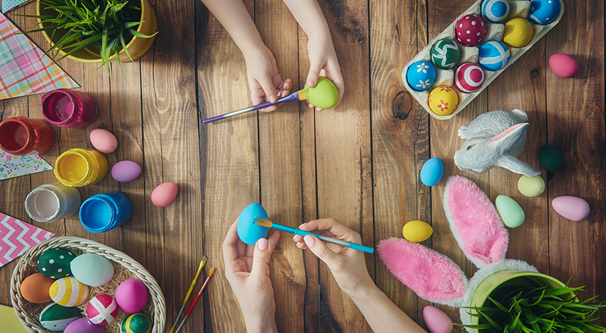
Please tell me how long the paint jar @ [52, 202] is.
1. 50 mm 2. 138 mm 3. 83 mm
3
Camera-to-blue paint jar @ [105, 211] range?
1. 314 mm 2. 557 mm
2
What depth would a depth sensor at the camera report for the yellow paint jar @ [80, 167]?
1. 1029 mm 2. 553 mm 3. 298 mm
2
